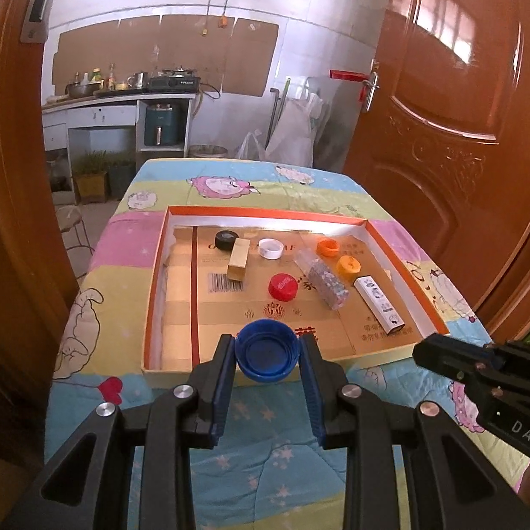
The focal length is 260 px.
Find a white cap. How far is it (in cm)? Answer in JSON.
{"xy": [271, 248], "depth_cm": 31.4}
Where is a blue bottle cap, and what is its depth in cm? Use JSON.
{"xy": [266, 352], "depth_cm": 12.5}
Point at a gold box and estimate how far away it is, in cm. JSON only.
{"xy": [237, 258], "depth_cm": 27.1}
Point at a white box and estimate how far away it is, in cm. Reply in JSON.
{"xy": [379, 304], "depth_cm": 27.6}
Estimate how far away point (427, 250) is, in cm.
69.8
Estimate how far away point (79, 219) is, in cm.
94.4
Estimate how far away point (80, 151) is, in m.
1.34
